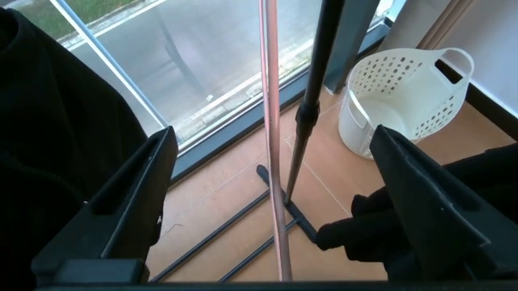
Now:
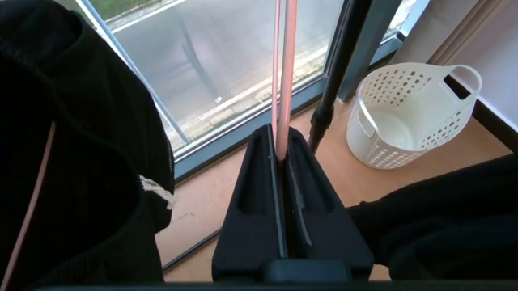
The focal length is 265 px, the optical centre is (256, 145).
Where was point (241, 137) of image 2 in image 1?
[233, 134]
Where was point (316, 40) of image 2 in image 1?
[303, 32]
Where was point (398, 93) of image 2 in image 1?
[389, 80]
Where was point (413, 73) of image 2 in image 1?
[403, 59]
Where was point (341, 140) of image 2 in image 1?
[333, 132]
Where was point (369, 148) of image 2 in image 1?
[362, 139]
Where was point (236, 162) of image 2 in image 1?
[228, 161]
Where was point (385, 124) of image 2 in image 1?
[377, 114]
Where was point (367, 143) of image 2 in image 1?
[360, 134]
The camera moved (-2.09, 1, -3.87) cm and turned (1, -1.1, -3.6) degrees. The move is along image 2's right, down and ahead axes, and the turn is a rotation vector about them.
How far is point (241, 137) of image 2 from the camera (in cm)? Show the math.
Match in image 1: (233, 134)
Lens distortion: small
Without the rotation = (233, 134) rotated by (-1, 1.1, 3.6) degrees = (239, 137)
Disparity in x = 239 - 241 = -2 px, too small to triangulate
Depth: about 127.0 cm
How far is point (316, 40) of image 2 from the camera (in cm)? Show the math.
Match in image 1: (303, 32)
Lens distortion: small
Without the rotation = (303, 32) rotated by (-1, 1.1, 3.6) degrees = (315, 40)
Disparity in x = 315 - 316 = -1 px, too small to triangulate
Depth: about 119.6 cm
